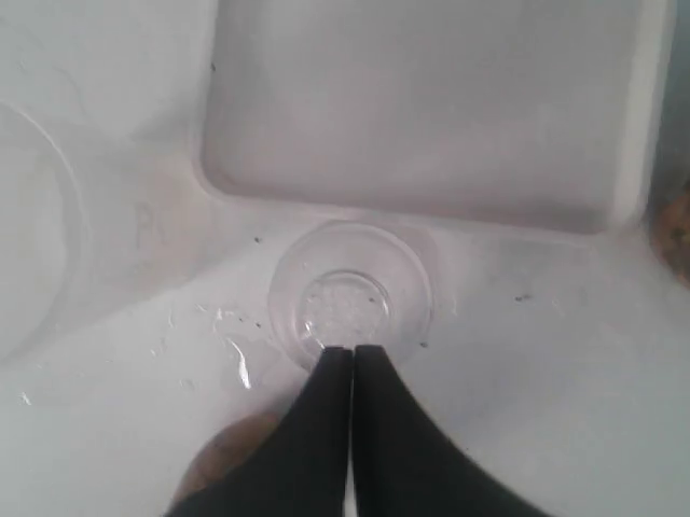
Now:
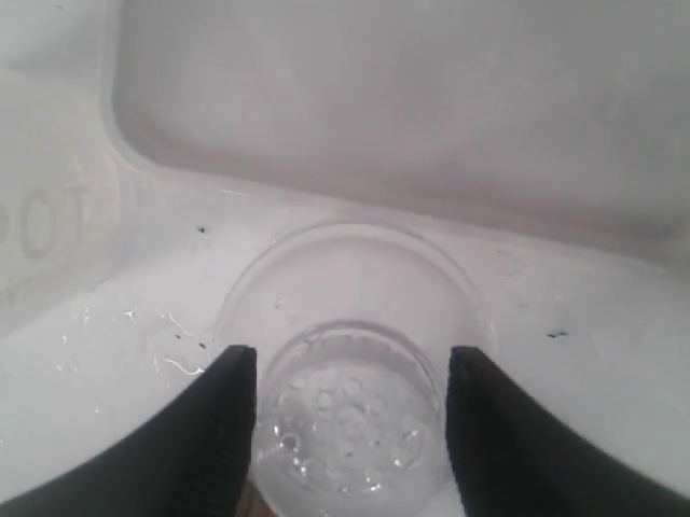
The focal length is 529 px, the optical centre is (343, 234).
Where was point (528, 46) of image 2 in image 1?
[475, 95]
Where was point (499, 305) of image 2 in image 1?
[474, 279]
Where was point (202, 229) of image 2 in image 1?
[256, 239]
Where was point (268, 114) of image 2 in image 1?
[299, 153]
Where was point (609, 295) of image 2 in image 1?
[554, 266]
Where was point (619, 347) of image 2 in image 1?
[567, 305]
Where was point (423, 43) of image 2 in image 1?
[402, 98]
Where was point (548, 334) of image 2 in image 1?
[515, 298]
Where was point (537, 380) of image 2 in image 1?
[509, 335]
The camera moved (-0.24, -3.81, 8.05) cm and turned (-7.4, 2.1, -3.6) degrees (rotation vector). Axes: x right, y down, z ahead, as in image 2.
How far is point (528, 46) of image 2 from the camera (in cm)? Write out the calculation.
In image 1: (475, 95)
Lens distortion: small
With the camera's turn undone = (475, 95) rotated by (7.4, -2.1, 3.6) degrees = (471, 29)
Parallax in x = 471 - 528 = -57 px
Pixels from centre = 471 - 343 = 128 px
Depth = (focal length * move right - pixels from centre * move ahead) / parallax = (529 * (-0.24) - 128 * 8.05) / (-57) = (-126.96 - 1030.4) / (-57) = -1157.36 / (-57) = 20.3 cm
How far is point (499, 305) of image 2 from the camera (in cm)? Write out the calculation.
In image 1: (474, 279)
Lens distortion: small
With the camera's turn undone = (474, 279) rotated by (7.4, -2.1, 3.6) degrees = (452, 218)
Parallax in y = 218 - 305 = -87 px
Pixels from centre = 218 - 234 = -16 px
Depth = (focal length * move down - pixels from centre * move ahead) / parallax = (529 * (-3.81) - (-16) * 8.05) / (-87) = (-2015.49 - (-128.8)) / (-87) = -1886.69 / (-87) = 21.7 cm
